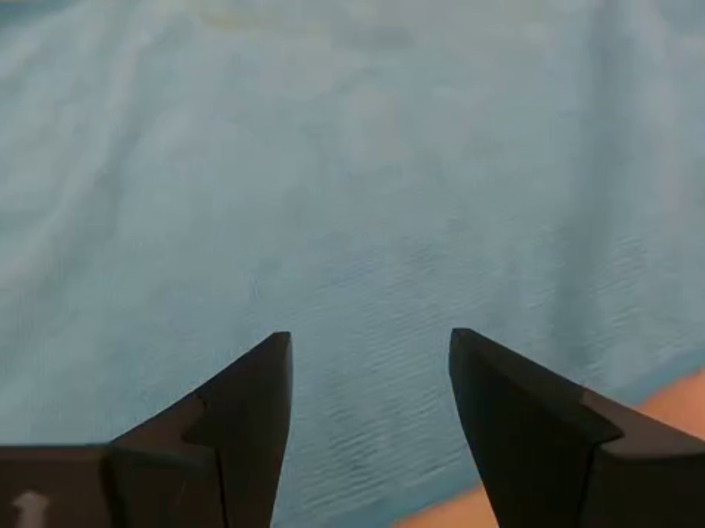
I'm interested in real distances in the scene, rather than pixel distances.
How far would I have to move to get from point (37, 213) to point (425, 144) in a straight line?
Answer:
Approximately 6.2 inches
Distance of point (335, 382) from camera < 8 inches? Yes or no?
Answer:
Yes
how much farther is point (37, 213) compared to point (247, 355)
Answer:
Approximately 3.6 inches
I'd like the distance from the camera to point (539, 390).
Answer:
Approximately 3.0 inches
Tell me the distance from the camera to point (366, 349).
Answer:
Approximately 5.9 inches
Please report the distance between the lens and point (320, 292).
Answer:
Approximately 6.4 inches
